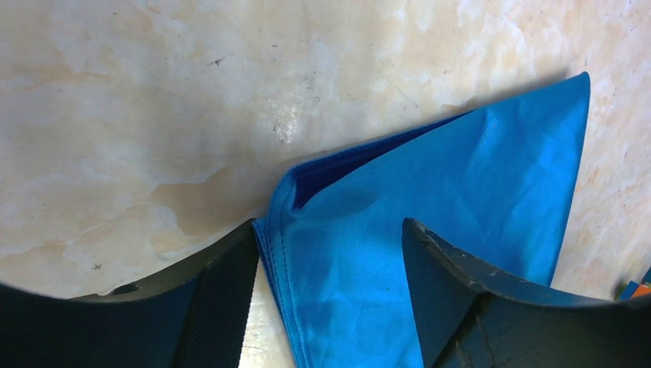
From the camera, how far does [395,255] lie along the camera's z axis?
0.658 feet

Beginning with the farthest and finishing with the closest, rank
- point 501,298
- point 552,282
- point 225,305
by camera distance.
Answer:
point 552,282 > point 225,305 > point 501,298

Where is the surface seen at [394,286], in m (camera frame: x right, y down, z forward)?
(0.040, 0.064, 0.208)

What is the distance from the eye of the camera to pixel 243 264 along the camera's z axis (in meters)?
0.124

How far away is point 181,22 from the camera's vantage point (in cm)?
11.3

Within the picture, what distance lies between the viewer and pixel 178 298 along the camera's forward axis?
2.88 inches

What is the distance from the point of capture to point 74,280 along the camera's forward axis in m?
0.123

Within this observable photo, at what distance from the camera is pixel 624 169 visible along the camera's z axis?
34.6cm

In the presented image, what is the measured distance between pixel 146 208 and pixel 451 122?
0.527ft

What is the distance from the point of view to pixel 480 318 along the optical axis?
0.073 meters

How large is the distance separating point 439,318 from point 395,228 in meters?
0.094

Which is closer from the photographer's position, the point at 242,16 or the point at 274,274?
the point at 242,16

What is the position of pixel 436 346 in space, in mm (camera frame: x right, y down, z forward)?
(33, 51, 104)

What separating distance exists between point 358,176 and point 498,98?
0.112m

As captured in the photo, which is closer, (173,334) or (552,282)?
(173,334)

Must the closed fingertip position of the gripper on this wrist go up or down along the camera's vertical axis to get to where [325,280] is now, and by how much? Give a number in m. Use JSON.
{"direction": "down", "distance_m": 0.033}

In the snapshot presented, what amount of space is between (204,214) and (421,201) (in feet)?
0.404

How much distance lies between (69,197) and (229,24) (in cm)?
8.3

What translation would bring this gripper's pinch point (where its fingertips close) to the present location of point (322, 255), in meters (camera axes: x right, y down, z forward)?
(-0.004, 0.018, 0.024)

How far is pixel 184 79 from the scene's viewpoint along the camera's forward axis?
11.9 centimetres

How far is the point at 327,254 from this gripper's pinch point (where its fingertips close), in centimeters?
3.1

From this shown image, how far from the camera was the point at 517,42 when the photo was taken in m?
0.199

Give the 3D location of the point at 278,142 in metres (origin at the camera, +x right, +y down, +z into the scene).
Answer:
(-0.023, -0.018, 0.145)

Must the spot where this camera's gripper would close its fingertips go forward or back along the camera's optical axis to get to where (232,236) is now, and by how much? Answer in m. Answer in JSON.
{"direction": "back", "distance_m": 0.029}

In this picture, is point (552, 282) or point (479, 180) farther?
point (552, 282)

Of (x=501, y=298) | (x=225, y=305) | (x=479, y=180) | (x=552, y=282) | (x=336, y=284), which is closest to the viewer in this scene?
(x=501, y=298)

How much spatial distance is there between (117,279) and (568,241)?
390 millimetres
